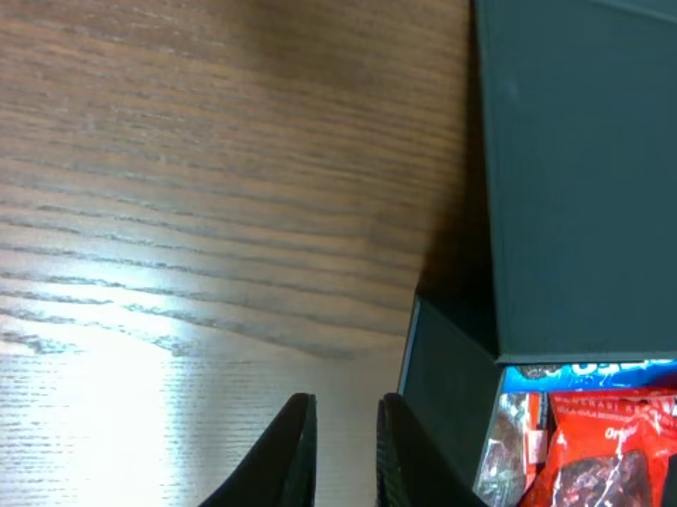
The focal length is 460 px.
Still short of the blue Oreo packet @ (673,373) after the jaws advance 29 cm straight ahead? no
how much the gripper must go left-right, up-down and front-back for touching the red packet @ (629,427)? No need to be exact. 17 cm to the right, 14 cm down, 13 cm forward
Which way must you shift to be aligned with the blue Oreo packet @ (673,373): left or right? right
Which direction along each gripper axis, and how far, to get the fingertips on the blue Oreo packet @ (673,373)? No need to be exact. 20 cm to the right, 11 cm down, 14 cm forward
